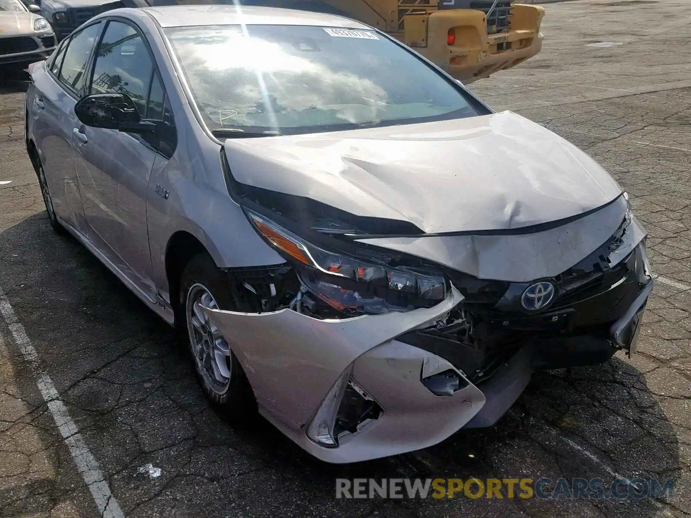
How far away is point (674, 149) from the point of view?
7.32 metres

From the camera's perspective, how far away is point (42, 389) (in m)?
3.30

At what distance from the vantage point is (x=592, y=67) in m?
13.5

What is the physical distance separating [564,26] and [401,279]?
2235 centimetres

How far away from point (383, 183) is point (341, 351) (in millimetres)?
719

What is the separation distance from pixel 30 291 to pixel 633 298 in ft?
11.9

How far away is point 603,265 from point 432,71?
194cm

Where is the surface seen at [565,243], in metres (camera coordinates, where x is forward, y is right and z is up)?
(2.49, 0.82, 0.06)

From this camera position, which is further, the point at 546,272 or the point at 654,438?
the point at 654,438

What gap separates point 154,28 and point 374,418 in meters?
2.39

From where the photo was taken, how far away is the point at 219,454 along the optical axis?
9.13 ft

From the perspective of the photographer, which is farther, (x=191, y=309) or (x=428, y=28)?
(x=428, y=28)

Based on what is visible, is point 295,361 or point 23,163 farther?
point 23,163

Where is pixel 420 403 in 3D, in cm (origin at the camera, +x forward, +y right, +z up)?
(230, 26, -50)

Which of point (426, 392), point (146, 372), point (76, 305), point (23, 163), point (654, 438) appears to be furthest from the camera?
point (23, 163)

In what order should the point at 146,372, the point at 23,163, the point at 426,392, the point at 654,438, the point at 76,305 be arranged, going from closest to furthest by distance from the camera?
the point at 426,392 < the point at 654,438 < the point at 146,372 < the point at 76,305 < the point at 23,163

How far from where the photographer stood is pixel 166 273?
314 cm

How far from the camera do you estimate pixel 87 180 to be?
3910 mm

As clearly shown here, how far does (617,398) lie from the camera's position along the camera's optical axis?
3.09 meters

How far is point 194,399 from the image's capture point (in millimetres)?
3180

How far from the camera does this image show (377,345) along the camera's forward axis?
86.0 inches

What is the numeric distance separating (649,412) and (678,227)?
2585mm

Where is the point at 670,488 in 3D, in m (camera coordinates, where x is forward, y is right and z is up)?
(2.54, 1.23, -0.87)
